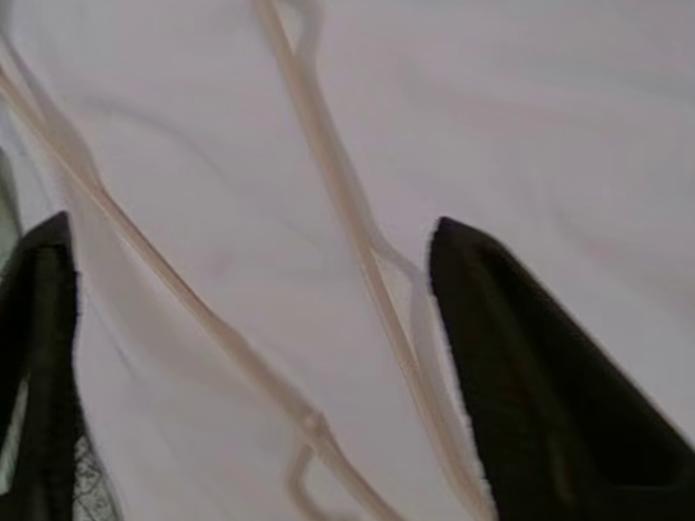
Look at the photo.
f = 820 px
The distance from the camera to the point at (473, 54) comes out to 17.3 cm.
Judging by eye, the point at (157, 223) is 23.7 cm from the camera.
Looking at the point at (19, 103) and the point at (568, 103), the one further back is the point at (19, 103).
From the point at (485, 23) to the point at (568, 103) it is 2.3 cm.
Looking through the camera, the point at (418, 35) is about 17.6 cm away.
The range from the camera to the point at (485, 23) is 17.0 cm.
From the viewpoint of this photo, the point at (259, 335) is 22.9 cm away.
